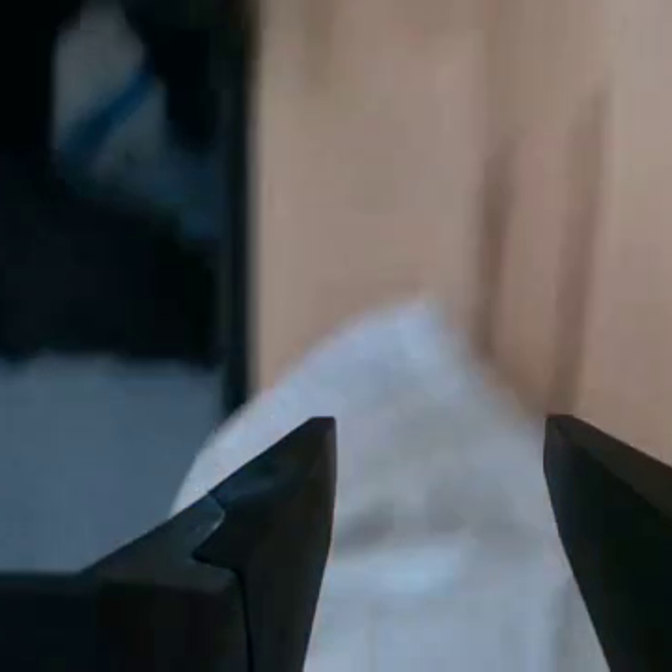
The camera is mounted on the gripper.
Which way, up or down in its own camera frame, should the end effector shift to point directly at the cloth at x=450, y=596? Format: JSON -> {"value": "down"}
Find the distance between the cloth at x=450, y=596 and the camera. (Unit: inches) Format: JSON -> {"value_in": 9}
